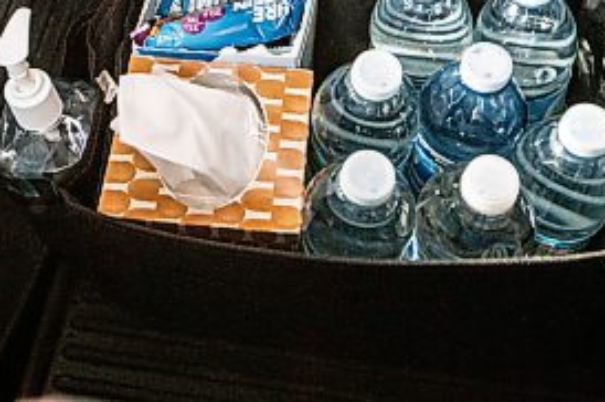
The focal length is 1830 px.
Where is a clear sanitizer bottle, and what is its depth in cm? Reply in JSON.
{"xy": [38, 120], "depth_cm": 109.2}
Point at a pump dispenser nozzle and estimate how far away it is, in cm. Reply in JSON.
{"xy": [25, 78], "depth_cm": 107.9}
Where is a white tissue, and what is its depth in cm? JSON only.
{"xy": [195, 133], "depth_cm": 107.5}
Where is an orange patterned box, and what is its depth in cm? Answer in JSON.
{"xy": [259, 199], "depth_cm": 107.5}
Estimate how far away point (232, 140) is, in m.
1.090
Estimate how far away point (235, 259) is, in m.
1.057
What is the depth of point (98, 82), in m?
1.128
